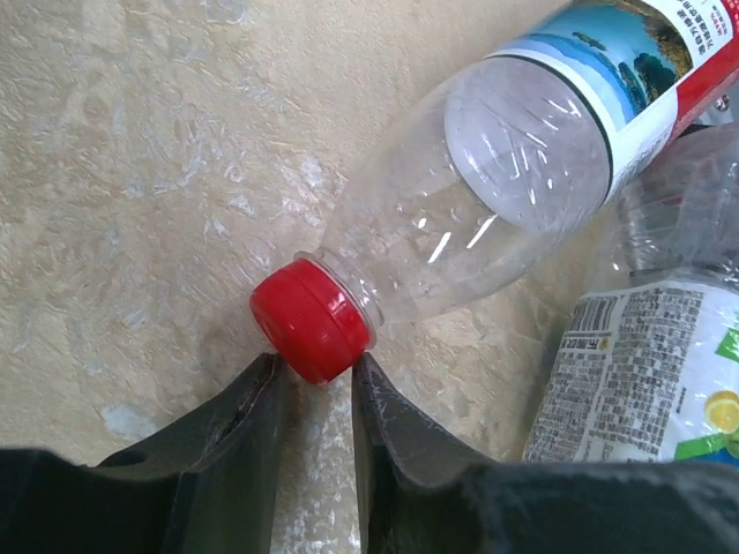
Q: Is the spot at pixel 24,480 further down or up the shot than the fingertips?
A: down
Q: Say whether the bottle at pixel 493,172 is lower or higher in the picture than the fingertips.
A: higher
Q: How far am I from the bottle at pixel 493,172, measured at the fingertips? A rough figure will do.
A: 7 centimetres
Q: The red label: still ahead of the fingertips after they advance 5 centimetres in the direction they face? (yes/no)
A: yes
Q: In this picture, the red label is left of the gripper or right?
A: right
